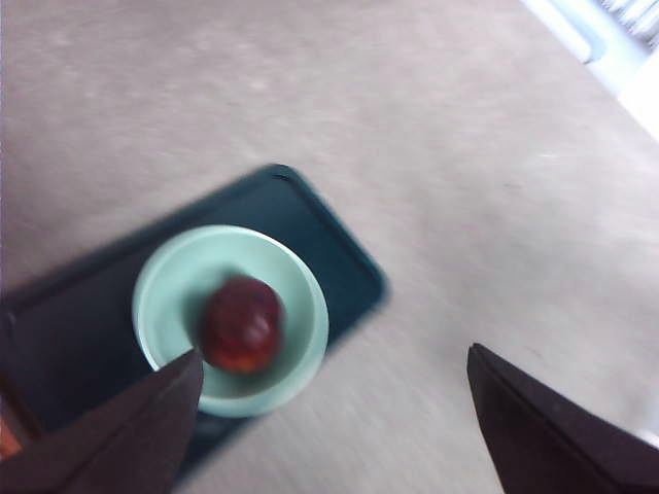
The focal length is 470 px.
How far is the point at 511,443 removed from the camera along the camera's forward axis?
98mm

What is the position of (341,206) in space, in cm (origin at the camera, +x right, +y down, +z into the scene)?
(0.4, -4.0, 44.9)

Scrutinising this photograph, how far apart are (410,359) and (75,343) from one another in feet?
0.841

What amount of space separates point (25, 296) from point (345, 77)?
38.2 cm

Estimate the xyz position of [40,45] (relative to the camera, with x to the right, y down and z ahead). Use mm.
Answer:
(-258, -176, 408)

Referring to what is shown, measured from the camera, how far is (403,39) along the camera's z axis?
60.3 centimetres

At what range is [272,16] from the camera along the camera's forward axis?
20.95 inches

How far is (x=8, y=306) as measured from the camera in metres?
0.308

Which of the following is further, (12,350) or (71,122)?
(71,122)

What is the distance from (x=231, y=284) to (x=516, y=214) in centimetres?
35.1

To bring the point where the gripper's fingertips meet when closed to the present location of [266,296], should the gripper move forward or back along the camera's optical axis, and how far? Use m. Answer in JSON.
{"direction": "forward", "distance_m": 0.204}

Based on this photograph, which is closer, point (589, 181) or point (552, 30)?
point (589, 181)

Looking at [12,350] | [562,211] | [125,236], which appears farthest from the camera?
[562,211]

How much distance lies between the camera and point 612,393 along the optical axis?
470 millimetres

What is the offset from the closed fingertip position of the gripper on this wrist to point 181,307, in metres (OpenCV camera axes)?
(-0.116, 0.015, 0.224)

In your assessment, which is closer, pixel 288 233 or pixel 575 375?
pixel 288 233

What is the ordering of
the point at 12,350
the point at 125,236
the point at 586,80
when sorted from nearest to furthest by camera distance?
the point at 12,350 < the point at 125,236 < the point at 586,80

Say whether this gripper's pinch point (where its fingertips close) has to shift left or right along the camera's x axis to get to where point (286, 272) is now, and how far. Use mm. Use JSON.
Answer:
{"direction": "left", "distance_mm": 39}

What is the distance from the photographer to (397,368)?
1.299 feet

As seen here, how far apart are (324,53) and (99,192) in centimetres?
30.1

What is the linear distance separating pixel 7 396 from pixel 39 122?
21.5 cm

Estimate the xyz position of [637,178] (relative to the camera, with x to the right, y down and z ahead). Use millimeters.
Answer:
(422, -97, 660)

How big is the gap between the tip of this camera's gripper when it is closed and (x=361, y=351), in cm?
27.5

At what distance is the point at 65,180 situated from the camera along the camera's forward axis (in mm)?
364

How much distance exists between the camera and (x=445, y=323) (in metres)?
0.434

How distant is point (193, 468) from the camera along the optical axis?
308mm
